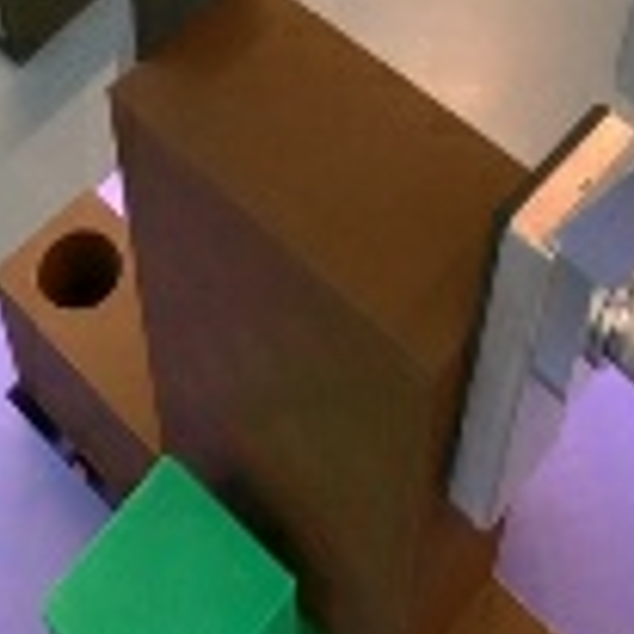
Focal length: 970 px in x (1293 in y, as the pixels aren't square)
Operator: Guess how far the spot at [292, 390] is from the lens.
Robot: 14.9 cm
Operator: The spot at [397, 538] vs the spot at [64, 298]: is the first one nearer the camera? Reply YES or NO.
Robot: YES
Operator: Between the spot at [513, 550] and the spot at [15, 181], which is at greater depth?
Robot: the spot at [15, 181]
Operator: Which is further off, the spot at [169, 575] or the spot at [3, 298]?
Robot: the spot at [3, 298]
Operator: Please compute the straight-line distance between the spot at [3, 298] and the spot at [397, 538].
Robot: 12.9 cm
Operator: How far is the spot at [513, 550] from the spot at [64, 298]?
Robot: 12.0 cm
